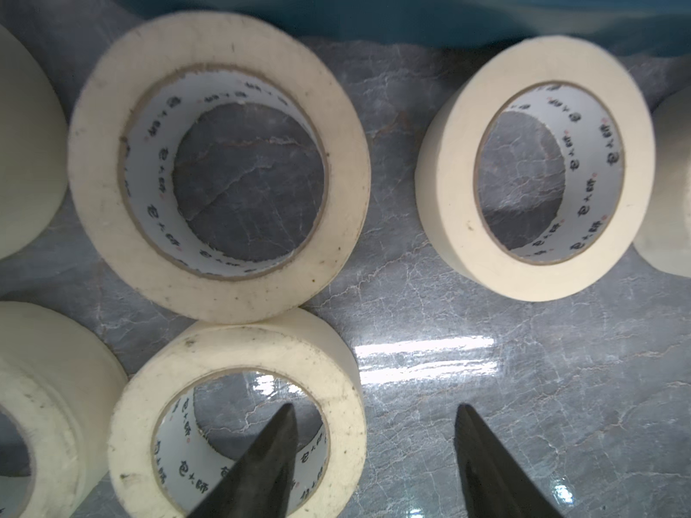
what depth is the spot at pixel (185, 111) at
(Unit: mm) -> 137 millimeters.
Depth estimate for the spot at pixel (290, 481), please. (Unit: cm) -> 9.5 centimeters.
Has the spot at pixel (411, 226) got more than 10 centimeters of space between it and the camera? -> Yep.
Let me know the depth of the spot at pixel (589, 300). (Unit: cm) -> 17.8 centimeters.
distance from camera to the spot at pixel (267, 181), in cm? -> 15.7 centimeters.
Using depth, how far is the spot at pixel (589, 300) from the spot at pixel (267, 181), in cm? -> 21.4 centimeters.
